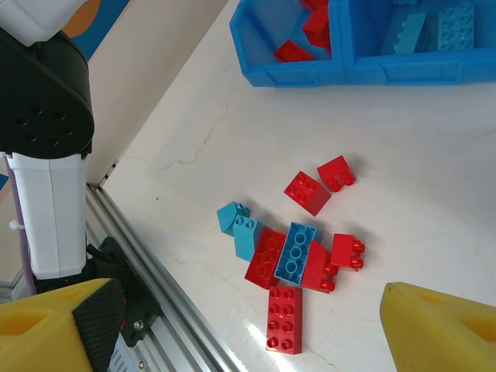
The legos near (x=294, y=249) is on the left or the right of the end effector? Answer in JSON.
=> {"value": "right"}
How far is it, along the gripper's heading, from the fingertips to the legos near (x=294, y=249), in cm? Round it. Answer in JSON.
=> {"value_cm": 20}
